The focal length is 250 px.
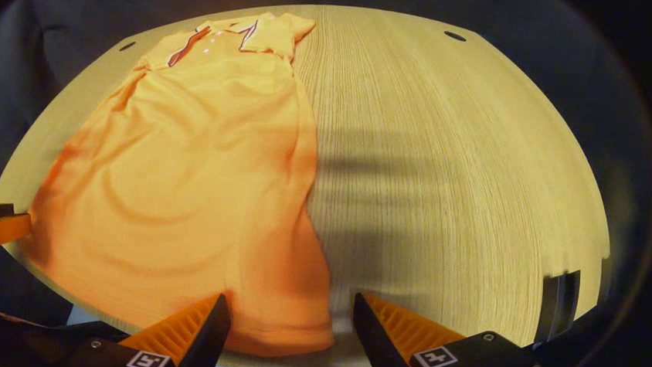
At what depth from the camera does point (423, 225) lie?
15.4 cm

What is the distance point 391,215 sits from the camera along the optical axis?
0.157 metres

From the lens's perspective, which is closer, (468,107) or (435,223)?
(435,223)

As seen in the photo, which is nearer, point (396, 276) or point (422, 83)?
point (396, 276)

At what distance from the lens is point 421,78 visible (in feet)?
0.859

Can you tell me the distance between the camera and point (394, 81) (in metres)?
0.252

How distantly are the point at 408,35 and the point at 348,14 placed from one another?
16.1cm

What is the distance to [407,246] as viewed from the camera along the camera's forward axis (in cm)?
14.5

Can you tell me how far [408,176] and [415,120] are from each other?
74mm

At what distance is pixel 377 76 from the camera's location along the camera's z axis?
0.257 metres

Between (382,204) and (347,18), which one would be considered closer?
(382,204)

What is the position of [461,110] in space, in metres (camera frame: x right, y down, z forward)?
(0.150, -0.090, 0.231)

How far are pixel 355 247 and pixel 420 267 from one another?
0.044 meters

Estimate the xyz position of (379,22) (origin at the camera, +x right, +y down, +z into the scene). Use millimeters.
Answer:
(128, -374, 401)

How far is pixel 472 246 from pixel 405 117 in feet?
0.452

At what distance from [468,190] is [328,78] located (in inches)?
7.29

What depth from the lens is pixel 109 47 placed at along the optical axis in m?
0.423

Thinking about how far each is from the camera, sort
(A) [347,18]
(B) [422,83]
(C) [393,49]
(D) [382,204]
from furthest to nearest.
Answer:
(A) [347,18] > (C) [393,49] > (B) [422,83] > (D) [382,204]

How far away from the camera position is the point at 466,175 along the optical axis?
0.180 metres

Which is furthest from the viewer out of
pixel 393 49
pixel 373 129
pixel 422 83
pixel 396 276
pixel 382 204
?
pixel 393 49

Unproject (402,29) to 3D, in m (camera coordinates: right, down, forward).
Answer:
(0.165, -0.337, 0.380)

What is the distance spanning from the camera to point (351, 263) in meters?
0.139

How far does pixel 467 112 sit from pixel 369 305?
0.783 ft
